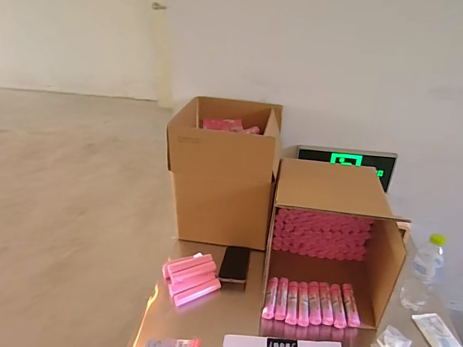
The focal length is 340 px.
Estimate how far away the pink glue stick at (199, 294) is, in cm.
90.0
